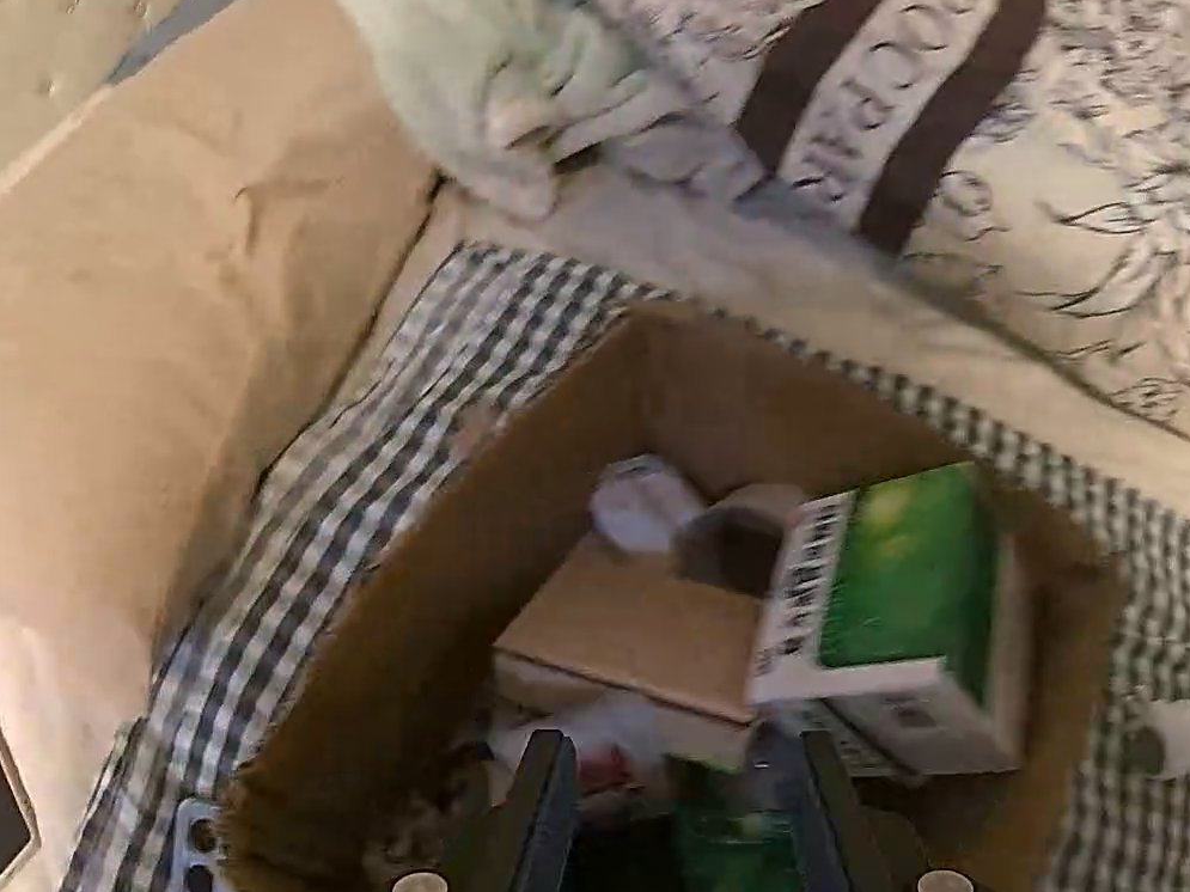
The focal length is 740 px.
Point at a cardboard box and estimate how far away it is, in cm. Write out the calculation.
Position in the image: (610, 623)
Edges: (522, 610), (745, 680)
Size in pixels = √((745 - 522)² + (680 - 610)²) = 234 px
Actual size ≈ 9.1 cm
Distance from the camera = focal length · actual size / size in pixels = 740 · 9.1 / 234 = 28.8 cm
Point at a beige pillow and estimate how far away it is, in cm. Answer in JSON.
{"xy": [171, 294], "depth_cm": 30.1}
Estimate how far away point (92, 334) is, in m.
0.267
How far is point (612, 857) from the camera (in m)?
0.285
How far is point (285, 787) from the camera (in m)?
0.193
